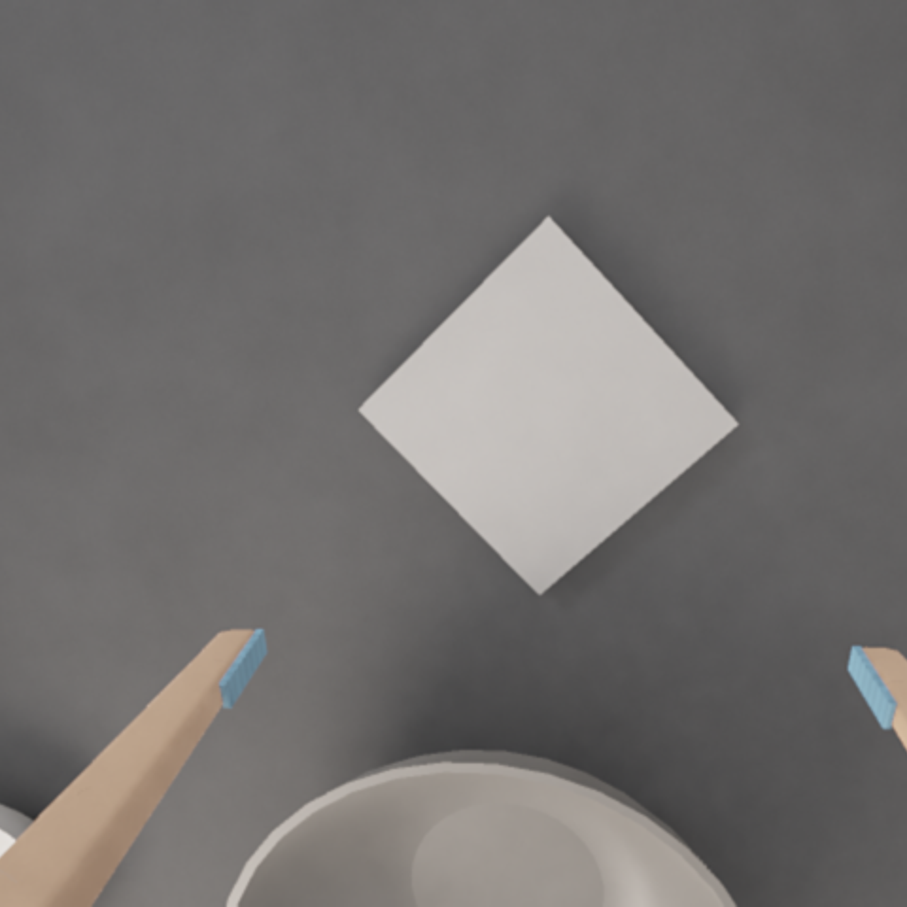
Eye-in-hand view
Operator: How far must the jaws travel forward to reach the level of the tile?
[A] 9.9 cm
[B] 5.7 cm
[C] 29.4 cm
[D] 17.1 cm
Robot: [A] 9.9 cm
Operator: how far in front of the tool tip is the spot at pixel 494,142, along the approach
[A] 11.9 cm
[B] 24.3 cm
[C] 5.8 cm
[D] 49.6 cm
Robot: [A] 11.9 cm
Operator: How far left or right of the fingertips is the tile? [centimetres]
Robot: left by 0.4 cm
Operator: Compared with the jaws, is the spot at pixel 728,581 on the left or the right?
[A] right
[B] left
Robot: [A] right
